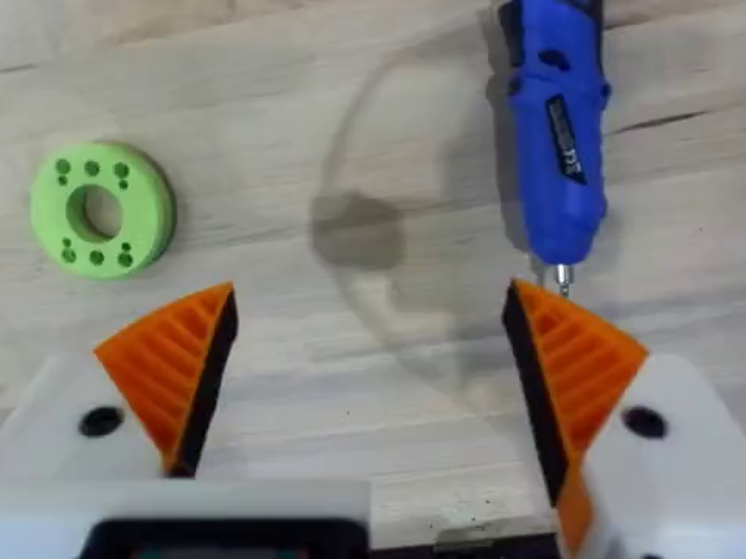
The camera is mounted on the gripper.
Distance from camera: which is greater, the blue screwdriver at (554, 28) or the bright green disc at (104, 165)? bright green disc
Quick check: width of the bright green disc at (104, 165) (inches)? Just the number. 3.6
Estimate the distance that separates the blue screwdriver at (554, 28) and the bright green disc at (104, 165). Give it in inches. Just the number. 10.8
